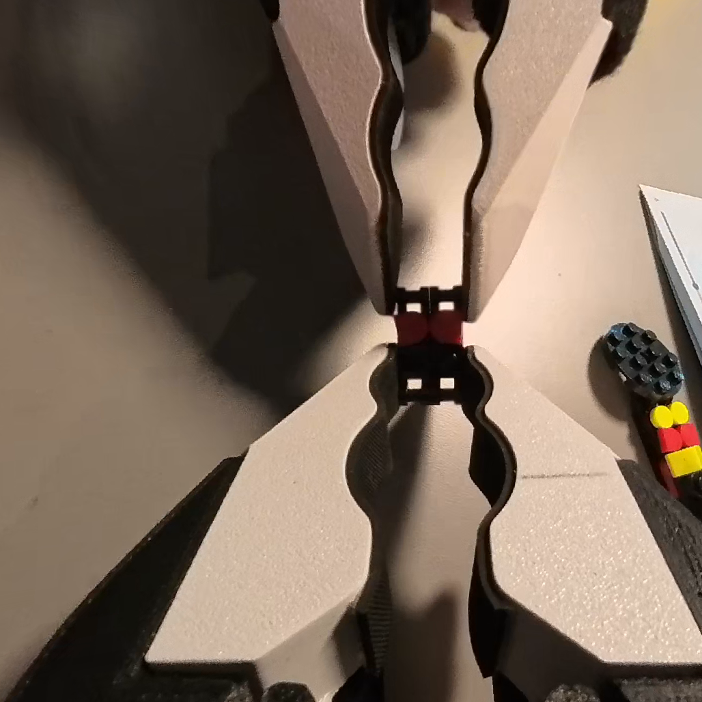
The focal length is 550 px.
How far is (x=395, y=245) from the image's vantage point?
0.429 ft

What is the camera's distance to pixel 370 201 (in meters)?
0.122

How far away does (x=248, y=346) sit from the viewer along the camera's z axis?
151 millimetres

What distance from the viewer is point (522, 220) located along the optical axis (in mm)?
120

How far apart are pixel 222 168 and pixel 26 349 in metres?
0.072

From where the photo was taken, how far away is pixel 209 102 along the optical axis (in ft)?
0.587

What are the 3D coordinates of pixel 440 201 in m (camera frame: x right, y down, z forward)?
(0.032, -0.050, 0.190)

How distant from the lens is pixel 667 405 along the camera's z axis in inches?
6.89

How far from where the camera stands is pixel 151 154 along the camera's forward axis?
0.545ft

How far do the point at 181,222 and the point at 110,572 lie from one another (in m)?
0.090

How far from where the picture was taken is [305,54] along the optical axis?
123 mm

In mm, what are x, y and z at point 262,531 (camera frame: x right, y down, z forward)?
(-12, 27, 82)

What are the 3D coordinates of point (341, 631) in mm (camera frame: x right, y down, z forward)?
(-1, 36, 67)

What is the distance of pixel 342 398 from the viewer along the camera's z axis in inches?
4.43
